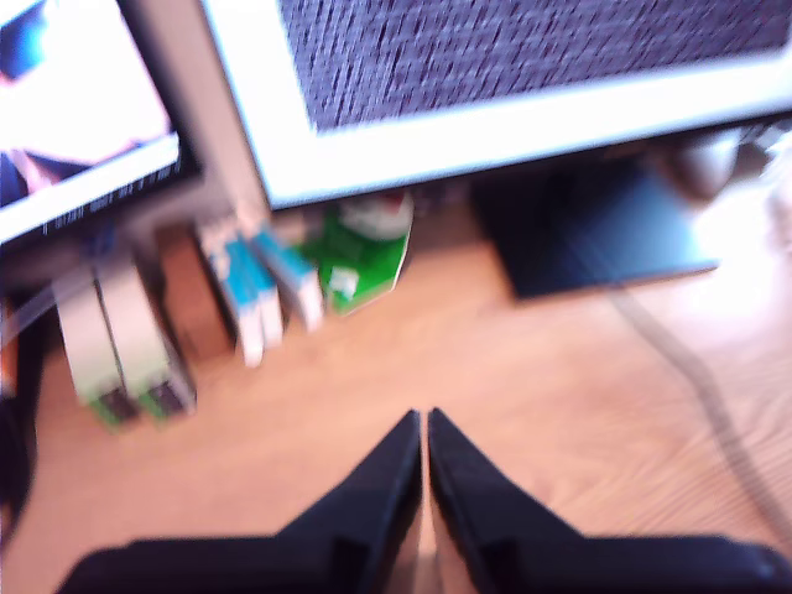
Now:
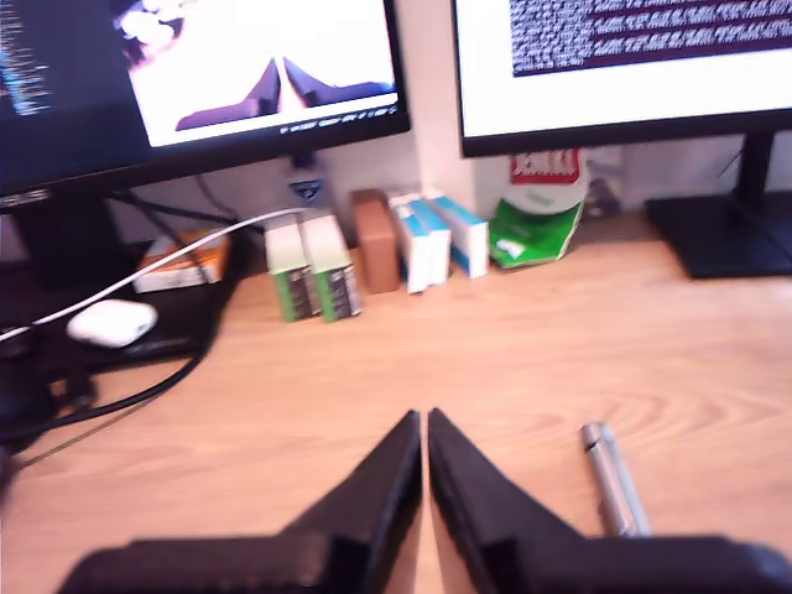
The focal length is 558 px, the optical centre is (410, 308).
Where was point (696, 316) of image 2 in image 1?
[526, 355]
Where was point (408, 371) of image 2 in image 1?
[262, 487]
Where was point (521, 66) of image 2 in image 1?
[316, 114]
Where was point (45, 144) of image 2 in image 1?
out of view
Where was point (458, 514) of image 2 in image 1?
on the gripper
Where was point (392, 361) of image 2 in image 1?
[243, 476]
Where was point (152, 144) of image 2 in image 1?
out of view
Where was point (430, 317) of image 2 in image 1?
[274, 397]
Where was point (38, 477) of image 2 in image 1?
out of view
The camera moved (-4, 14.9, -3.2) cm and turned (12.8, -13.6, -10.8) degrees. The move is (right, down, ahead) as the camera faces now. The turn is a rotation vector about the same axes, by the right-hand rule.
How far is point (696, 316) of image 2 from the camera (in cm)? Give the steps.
Same point in image 1: (526, 355)
Lens distortion: small
Without the rotation = (526, 355) rotated by (-12.8, 13.6, 10.8) degrees = (659, 533)
Disparity in y = 533 − 316 = 217 px
Pixels from centre = 533 − 308 = 225 px
Depth = (focal length × move down − pixels from centre × move ahead) / disparity = (558 × 14.9 − 225 × (-3.2)) / 217 = (8314.2 − (-720)) / 217 = 9034.2 / 217 = 41.6 cm
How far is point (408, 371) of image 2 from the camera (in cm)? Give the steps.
Same point in image 1: (262, 487)
Lens distortion: small
Without the rotation = (262, 487) rotated by (-12.8, 13.6, 10.8) degrees = (346, 604)
Disparity in y = 604 − 371 = 233 px
Pixels from centre = 604 − 308 = 296 px
Depth = (focal length × move down − pixels from centre × move ahead) / disparity = (558 × 14.9 − 296 × (-3.2)) / 233 = (8314.2 − (-947.2)) / 233 = 9261.4 / 233 = 39.7 cm
